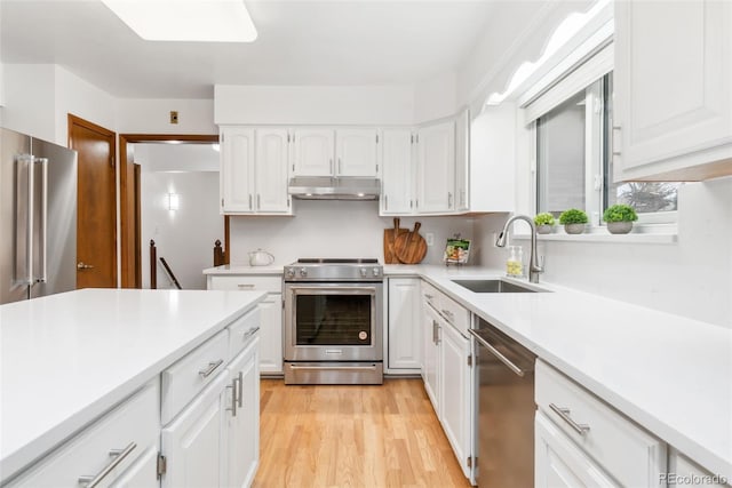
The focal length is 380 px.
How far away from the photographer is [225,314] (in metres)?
1.33

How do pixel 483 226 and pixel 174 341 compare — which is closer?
pixel 174 341

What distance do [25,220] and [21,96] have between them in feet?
4.25

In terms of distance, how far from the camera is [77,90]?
318 centimetres

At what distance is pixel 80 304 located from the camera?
4.83 ft

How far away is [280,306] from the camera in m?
3.07

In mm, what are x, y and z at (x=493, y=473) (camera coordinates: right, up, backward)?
(478, -861, -1435)

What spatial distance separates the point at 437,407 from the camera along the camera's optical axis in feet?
7.55

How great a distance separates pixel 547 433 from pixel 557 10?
60.5 inches

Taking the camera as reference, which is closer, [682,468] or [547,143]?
[682,468]

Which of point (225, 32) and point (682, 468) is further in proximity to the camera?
point (225, 32)

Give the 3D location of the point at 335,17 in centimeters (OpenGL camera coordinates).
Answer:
(-18, 134, -226)

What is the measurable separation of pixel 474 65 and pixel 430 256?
171 centimetres

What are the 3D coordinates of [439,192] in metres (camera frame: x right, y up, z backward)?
(0.61, 0.43, -3.19)

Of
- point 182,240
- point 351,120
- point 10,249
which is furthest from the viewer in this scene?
point 182,240

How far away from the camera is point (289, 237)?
12.1 feet

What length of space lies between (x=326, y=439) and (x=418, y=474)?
58 centimetres

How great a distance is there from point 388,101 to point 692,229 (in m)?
2.53

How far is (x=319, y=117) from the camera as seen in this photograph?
10.8 ft

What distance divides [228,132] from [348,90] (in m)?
1.09

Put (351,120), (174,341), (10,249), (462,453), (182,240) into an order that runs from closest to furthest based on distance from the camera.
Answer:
(174,341)
(462,453)
(10,249)
(351,120)
(182,240)

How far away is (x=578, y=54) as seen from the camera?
74.2 inches

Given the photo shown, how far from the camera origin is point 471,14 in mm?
2219
